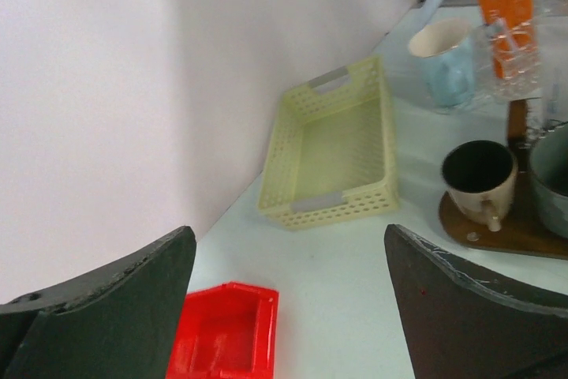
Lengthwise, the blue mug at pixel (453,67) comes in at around 12.7 centimetres.
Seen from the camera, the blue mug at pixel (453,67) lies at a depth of 46.5 centimetres.
